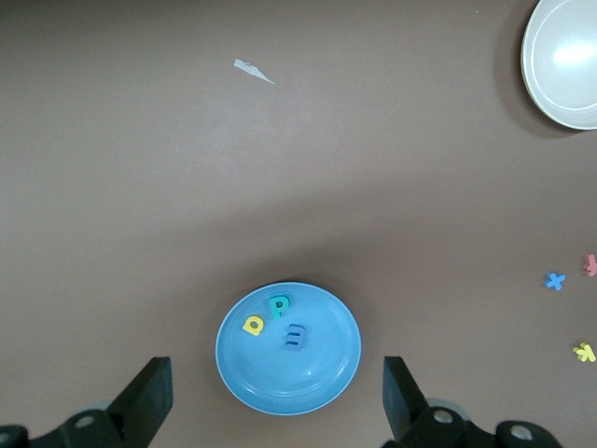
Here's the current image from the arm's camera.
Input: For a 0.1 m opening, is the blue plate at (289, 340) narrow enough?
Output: No
